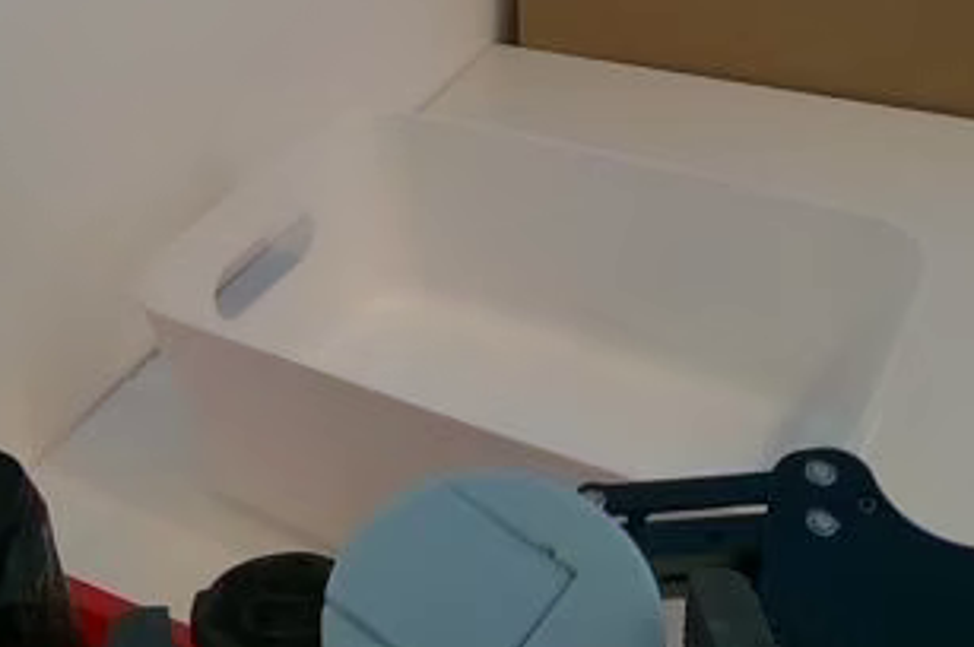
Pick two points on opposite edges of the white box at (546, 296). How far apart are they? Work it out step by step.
Actual span ≈ 32.0 cm
Edge pixels: (171, 364), (902, 233)
Span in pixels = sqrt((902 - 171)^2 + (364 - 233)^2) = 743 px
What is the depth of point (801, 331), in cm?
58.2
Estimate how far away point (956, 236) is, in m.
0.728
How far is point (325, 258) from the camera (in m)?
0.660
